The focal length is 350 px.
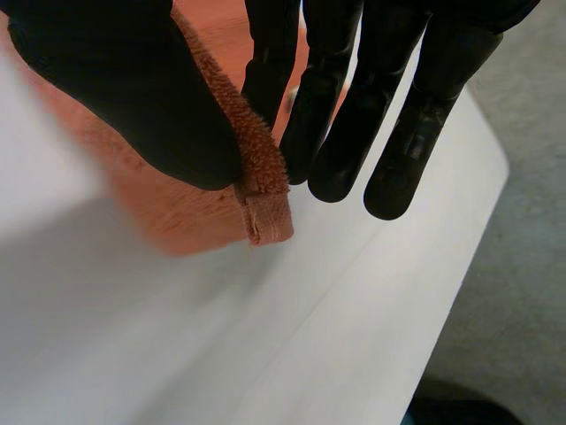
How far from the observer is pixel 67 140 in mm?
198

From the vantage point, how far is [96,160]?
0.206 metres

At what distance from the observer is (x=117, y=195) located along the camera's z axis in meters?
0.211

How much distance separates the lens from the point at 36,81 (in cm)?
19.3
